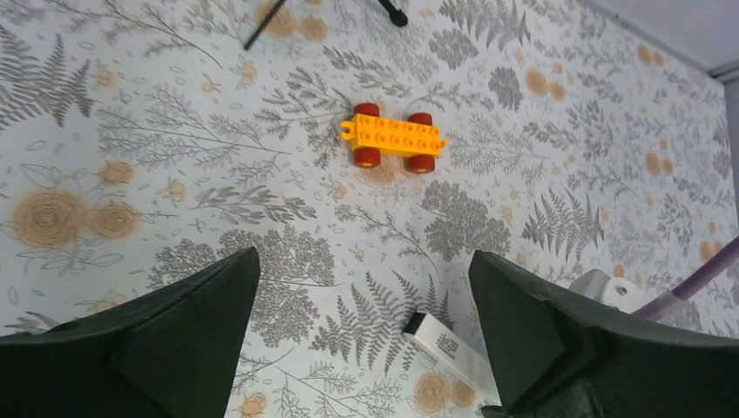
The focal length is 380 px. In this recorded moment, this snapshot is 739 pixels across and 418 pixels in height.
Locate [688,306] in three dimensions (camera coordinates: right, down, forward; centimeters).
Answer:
(49.5, 14.6, 58.0)

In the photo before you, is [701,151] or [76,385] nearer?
[76,385]

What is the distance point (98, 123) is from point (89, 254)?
10.6cm

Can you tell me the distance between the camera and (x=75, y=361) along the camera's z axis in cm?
5.7

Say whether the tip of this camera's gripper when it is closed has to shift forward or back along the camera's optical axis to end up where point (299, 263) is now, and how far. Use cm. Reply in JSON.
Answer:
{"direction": "forward", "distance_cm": 19.7}

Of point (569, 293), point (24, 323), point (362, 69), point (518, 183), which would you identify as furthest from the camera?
point (518, 183)

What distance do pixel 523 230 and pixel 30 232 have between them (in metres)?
0.479

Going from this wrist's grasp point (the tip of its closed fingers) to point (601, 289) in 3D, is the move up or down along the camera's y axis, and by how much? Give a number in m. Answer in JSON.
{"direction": "down", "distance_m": 0.033}

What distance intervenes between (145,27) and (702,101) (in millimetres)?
911

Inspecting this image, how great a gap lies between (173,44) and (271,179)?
0.484 feet

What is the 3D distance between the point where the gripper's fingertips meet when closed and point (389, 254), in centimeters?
23.8

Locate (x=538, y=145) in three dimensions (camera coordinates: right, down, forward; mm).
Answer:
(224, -90, 501)

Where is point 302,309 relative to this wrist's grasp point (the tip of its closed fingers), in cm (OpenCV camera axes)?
(-6.0, 6.9, 19.1)

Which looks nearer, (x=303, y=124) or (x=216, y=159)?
(x=216, y=159)

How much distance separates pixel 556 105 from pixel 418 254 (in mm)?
318

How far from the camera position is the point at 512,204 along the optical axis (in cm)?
46.4

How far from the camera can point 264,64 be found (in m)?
0.364

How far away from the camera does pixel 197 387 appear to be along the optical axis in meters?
0.097

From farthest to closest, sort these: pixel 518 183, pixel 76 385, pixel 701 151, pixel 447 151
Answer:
pixel 701 151 > pixel 518 183 > pixel 447 151 > pixel 76 385

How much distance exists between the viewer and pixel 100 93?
0.304 metres

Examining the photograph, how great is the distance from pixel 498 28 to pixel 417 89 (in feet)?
0.583

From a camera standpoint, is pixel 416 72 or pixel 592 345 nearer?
pixel 592 345

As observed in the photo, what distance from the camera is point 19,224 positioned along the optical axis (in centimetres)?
27.0

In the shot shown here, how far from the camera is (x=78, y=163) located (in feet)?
0.952

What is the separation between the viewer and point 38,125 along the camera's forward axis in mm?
283

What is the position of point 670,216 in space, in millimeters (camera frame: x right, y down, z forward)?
(485, 6, 600)

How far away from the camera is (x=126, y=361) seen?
0.069 m
